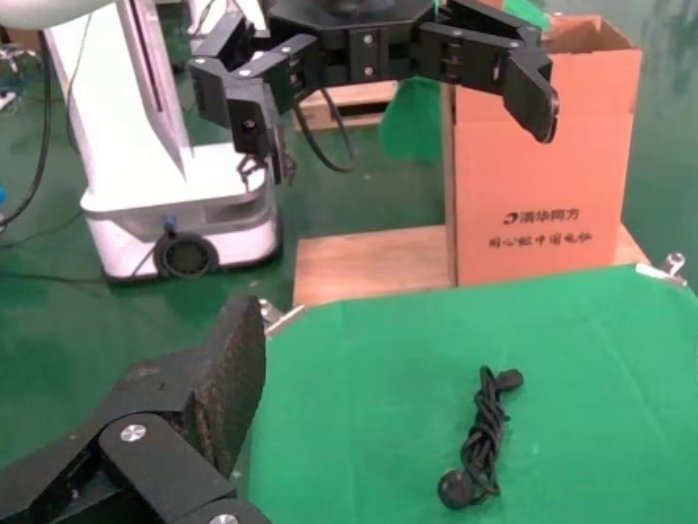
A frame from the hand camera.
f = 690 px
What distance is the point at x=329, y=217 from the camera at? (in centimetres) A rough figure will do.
259
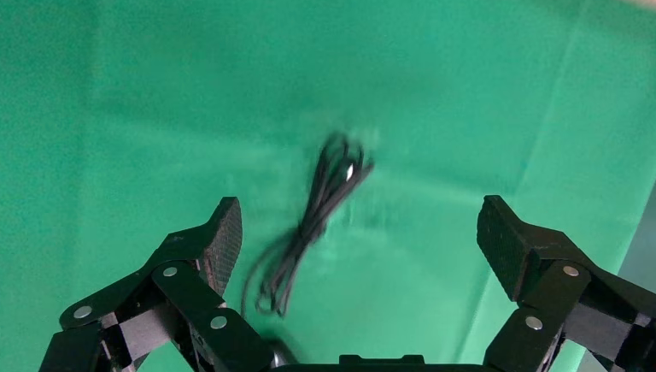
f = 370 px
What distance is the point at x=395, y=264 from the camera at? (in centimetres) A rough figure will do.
30
